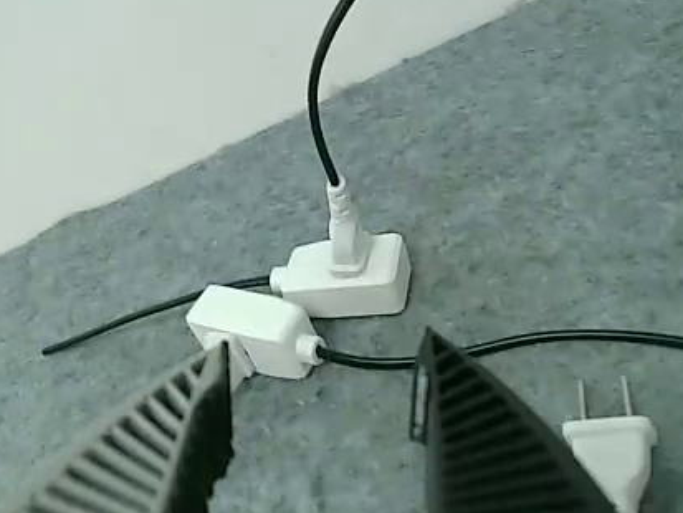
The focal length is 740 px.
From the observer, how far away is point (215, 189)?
42.4 cm

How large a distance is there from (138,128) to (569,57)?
24.7 cm

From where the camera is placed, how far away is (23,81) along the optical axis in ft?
1.33

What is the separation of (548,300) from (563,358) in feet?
0.09

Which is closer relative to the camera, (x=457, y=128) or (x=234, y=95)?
(x=457, y=128)

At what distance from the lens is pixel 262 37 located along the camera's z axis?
0.43 meters

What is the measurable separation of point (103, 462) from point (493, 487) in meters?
0.05

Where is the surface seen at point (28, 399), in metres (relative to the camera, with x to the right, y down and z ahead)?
(-0.143, 0.066, 0.339)

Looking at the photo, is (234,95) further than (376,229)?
Yes

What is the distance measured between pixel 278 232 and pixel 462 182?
93 mm

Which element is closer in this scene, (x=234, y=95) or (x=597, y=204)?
(x=597, y=204)

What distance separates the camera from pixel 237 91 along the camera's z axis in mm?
443

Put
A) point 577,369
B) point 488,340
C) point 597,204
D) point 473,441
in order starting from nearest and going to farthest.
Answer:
point 473,441, point 577,369, point 488,340, point 597,204

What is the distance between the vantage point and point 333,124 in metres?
0.43

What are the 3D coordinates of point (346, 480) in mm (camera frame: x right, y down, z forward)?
(2, 74, 249)

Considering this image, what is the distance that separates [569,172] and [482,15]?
173 mm

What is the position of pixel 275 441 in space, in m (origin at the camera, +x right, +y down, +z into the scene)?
(-0.024, 0.067, 0.272)

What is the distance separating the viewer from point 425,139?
38.6cm

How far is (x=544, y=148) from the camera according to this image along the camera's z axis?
13.66 inches

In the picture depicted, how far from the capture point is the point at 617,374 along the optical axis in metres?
0.24

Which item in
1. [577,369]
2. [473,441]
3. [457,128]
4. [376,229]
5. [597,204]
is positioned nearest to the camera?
[473,441]

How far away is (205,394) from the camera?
0.358ft

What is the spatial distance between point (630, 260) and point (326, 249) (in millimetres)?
115
